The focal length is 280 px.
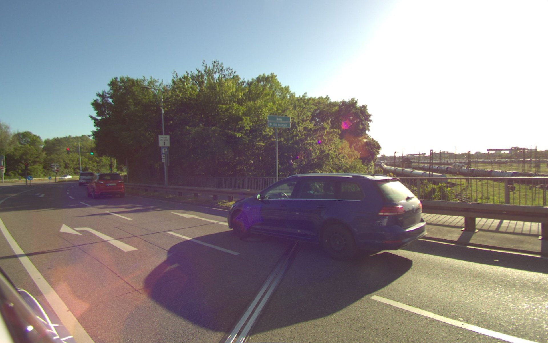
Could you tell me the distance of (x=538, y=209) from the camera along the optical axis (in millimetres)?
5460

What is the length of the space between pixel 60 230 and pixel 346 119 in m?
49.9

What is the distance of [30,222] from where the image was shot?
965 centimetres

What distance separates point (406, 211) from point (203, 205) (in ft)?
34.7

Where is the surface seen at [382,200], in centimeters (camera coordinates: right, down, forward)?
(176, 45, 444)

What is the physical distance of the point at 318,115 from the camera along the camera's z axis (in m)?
55.9

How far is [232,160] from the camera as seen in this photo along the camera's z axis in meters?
21.1

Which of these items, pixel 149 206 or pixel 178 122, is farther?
pixel 178 122

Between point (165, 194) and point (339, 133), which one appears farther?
point (339, 133)

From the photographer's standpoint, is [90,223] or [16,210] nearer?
[90,223]

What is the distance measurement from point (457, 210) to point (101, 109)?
4122 cm

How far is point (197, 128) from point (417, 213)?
67.1 feet

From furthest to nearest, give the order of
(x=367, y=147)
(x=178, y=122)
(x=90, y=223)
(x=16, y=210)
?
1. (x=367, y=147)
2. (x=178, y=122)
3. (x=16, y=210)
4. (x=90, y=223)

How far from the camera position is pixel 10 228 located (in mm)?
8382

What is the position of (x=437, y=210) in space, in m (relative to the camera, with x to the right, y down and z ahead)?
(2.28, 0.53, 3.87)

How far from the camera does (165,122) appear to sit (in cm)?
2605

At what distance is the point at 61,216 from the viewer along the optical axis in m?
11.0

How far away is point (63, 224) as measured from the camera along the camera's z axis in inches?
353

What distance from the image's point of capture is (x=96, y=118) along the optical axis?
35115mm

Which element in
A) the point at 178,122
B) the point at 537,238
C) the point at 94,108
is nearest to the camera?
the point at 537,238

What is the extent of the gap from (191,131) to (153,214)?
11.2 m

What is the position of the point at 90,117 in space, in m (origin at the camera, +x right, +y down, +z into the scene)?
(-22.98, -6.56, 36.48)

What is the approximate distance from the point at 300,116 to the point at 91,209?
16248 mm
